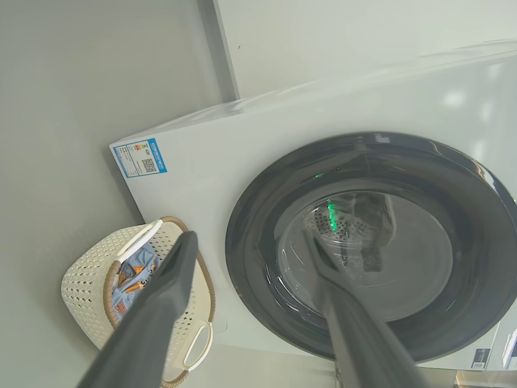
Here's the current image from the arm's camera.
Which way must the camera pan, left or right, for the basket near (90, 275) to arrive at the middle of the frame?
Left.
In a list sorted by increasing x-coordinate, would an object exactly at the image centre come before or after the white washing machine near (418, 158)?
Before.
